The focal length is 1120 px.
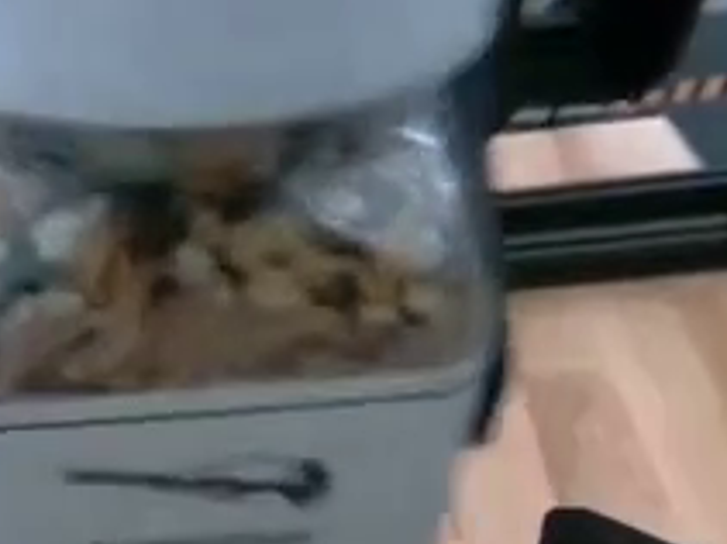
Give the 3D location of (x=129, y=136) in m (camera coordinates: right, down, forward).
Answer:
(-0.014, -0.008, 0.065)

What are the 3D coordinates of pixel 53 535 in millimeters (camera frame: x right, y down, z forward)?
(-22, 19, 76)

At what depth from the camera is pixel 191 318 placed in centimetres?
7.0

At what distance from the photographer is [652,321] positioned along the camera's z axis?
590 mm

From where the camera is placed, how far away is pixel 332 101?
64 millimetres

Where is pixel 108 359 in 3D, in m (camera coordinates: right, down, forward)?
(-0.016, 0.006, 0.070)

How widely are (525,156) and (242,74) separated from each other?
68.6 cm

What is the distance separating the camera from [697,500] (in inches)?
18.93

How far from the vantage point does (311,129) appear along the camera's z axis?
0.07m

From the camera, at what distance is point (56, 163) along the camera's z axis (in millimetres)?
66

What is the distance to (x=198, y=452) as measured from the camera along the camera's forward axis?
0.07m

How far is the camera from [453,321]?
0.08m

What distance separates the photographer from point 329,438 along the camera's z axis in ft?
0.25
